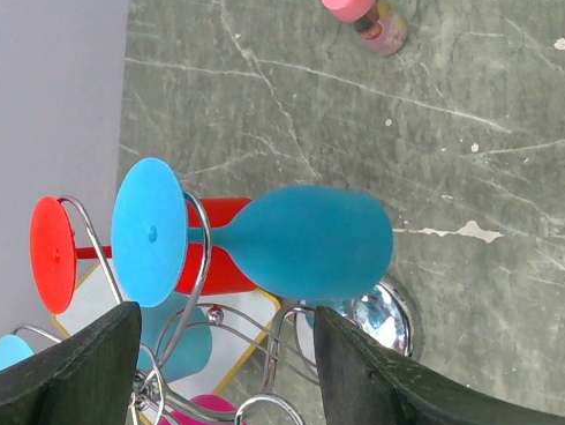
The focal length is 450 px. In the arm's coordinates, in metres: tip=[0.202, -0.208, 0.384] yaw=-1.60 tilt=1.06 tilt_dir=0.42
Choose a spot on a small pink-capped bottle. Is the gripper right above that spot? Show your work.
Small pink-capped bottle: pixel (353, 0)
Spot straight below the gripper: (472, 288)
Error right in the picture: about -0.064 m
Error up in the picture: about 0.253 m
Picture right, in the arm's axes = (cos(yaw), sin(yaw)) = (cos(-1.60), sin(-1.60)) = (-0.029, -1.000)
Picture up, in the arm's axes = (-sin(yaw), cos(yaw)) = (1.000, -0.029)
Move = error right * picture right + error up * picture up = -0.064 * (-0.029, -1.000) + 0.253 * (1.000, -0.029) = (0.255, 0.057) m
Target = tip + move = (0.202, -0.208) + (0.255, 0.057) = (0.457, -0.151) m
Length of the move = sqrt(0.255^2 + 0.057^2) = 0.261 m
Lined up (within 0.02 m)? 0.261 >= 0.02, so no
